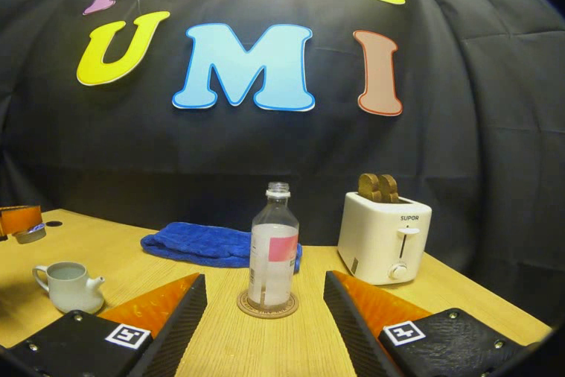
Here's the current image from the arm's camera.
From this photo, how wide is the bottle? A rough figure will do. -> about 5 centimetres
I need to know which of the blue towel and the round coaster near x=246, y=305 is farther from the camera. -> the blue towel
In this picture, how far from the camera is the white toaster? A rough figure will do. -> about 32 centimetres
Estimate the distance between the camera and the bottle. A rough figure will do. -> about 27 centimetres
